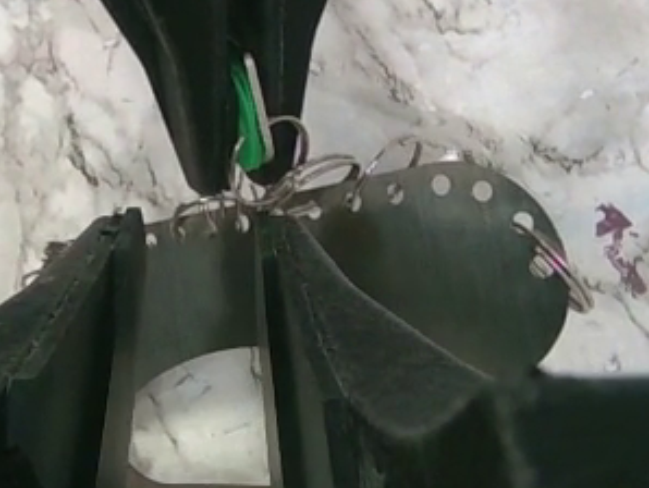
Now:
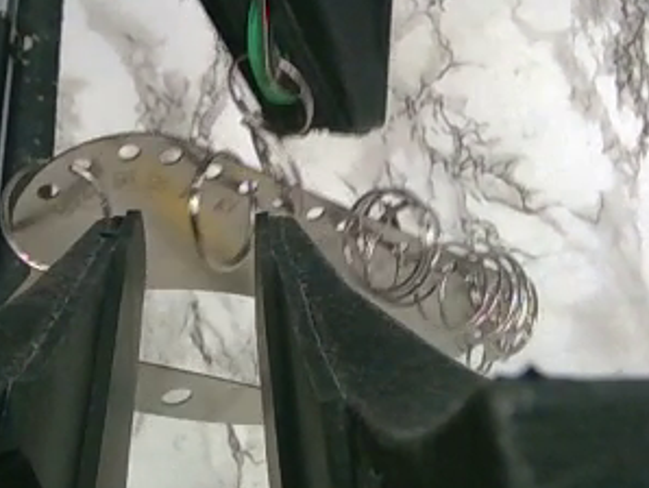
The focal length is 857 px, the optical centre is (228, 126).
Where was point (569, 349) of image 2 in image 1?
[562, 52]
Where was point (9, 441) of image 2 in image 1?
on the gripper
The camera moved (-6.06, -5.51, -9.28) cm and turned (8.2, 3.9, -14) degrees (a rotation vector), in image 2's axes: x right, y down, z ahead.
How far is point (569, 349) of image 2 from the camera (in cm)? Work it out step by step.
Same point in image 1: (562, 52)
Lens distortion: small
Without the rotation = (562, 52) rotated by (-8.2, -3.9, 14) degrees = (491, 248)
Disparity in y = 248 - 349 = -101 px
Pixels from centre = 248 - 126 = 122 px
Depth = (focal length × move down - pixels from centre × move ahead) / disparity = (857 × (-5.51) - 122 × (-9.28)) / (-101) = (-4722.07 - (-1132.16)) / (-101) = -3589.91 / (-101) = 35.5 cm
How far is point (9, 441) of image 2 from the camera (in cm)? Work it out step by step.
Same point in image 1: it moves with the camera, so can't triangulate
Depth ≈ 6.6 cm
